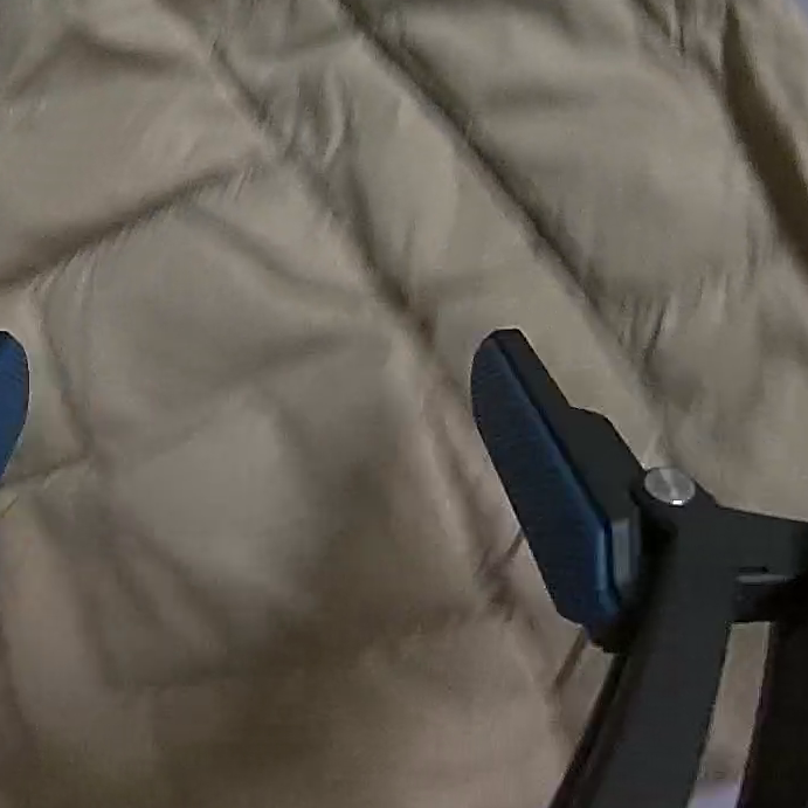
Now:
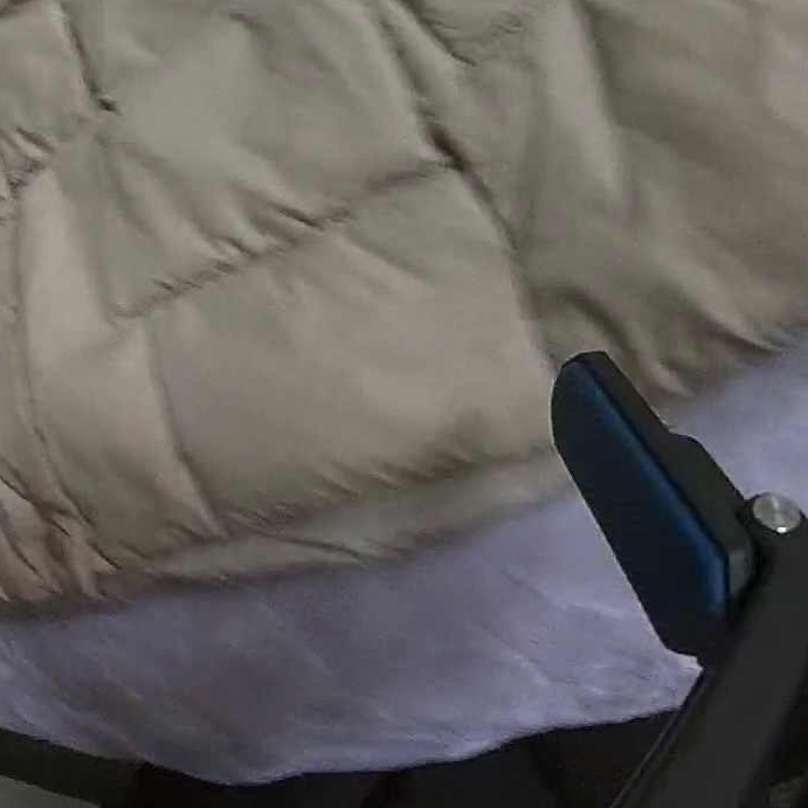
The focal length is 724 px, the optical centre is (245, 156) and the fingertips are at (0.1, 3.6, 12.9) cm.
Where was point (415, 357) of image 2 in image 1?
[446, 771]
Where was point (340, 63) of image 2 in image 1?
[395, 497]
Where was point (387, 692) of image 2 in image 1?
out of view
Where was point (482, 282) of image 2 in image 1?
[520, 711]
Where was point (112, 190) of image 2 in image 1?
[107, 554]
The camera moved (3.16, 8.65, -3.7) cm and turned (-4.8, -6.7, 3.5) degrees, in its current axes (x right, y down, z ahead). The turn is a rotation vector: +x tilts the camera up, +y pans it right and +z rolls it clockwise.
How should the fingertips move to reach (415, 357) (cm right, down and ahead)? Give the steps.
In image 1: (446, 771)
Lens distortion: too large to triangulate
Estimated depth: about 16.3 cm
Right of the camera: about 4.0 cm
Down from the camera: about 4.7 cm
From the fingertips = (right, down, depth) - fingertips = (4.0, 4.7, 16.3) - (0.1, 3.6, 12.9) = (3.9, 1.1, 3.4) cm
Between the fingers? no
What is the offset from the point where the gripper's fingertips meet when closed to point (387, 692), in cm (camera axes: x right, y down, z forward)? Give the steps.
In image 1: out of view, so can't triangulate
Estimated depth: about 17.6 cm
Right of the camera: about 4.4 cm
Down from the camera: about 16.7 cm
From the fingertips = (right, down, depth) - fingertips = (4.4, 16.7, 17.6) - (0.1, 3.6, 12.9) = (4.3, 13.1, 4.7) cm
Between the fingers? no
